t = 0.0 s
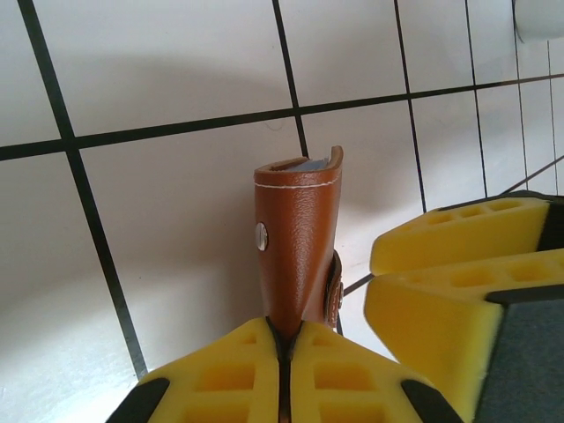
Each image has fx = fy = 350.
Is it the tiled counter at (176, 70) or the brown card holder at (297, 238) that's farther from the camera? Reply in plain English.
The tiled counter, it's more distant.
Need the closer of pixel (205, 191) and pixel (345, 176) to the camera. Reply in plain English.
Pixel (205, 191) is nearer the lens.
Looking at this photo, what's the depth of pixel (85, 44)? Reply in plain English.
I'd say 11.4 centimetres.
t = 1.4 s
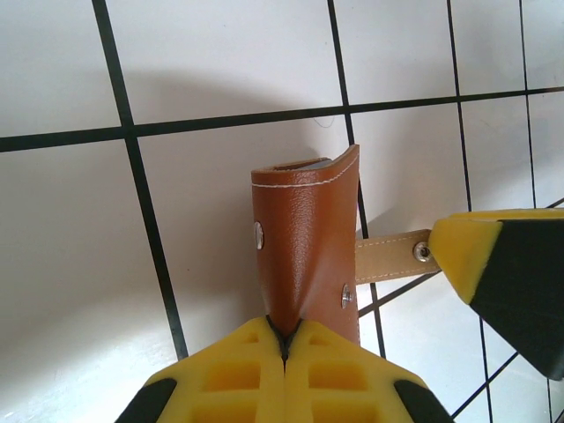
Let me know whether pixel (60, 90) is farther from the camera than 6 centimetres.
yes
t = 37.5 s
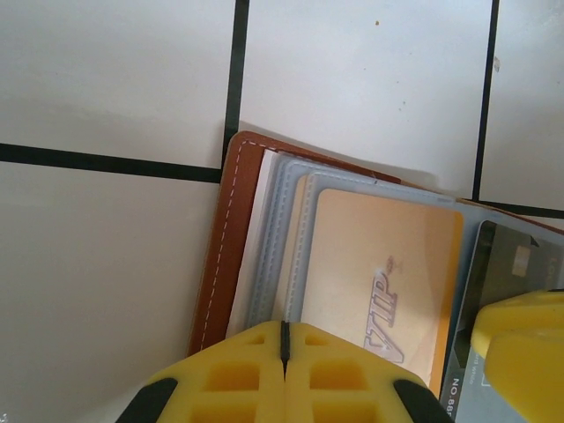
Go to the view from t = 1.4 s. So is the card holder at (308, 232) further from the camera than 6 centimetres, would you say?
yes
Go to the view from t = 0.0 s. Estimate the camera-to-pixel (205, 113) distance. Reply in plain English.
About 14.1 centimetres from the camera.
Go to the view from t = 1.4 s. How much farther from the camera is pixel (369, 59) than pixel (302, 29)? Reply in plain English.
Roughly 2.3 centimetres.
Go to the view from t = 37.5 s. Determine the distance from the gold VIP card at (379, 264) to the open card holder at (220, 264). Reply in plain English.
Looks like 4.6 centimetres.
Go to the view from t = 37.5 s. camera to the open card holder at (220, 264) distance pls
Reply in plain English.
9.1 centimetres.
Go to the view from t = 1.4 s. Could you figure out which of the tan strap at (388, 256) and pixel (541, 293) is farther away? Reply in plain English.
The tan strap at (388, 256), I'd say.
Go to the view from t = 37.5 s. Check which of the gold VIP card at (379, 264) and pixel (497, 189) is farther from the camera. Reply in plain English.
My answer is pixel (497, 189).
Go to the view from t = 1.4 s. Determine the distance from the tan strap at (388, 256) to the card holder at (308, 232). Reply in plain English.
~9.3 centimetres
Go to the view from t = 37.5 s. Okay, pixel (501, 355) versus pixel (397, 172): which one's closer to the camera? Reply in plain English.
The nearer one is pixel (501, 355).
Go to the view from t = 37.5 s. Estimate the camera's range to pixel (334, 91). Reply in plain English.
It's roughly 10.8 centimetres from the lens.
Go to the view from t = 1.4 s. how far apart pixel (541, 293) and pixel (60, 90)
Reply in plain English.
They're about 17.0 centimetres apart.
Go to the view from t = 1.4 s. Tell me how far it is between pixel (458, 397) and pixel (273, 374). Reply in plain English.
~22.1 centimetres
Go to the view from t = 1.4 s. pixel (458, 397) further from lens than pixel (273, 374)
yes
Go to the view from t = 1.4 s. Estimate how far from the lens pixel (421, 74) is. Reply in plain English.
Its depth is about 19.8 centimetres.
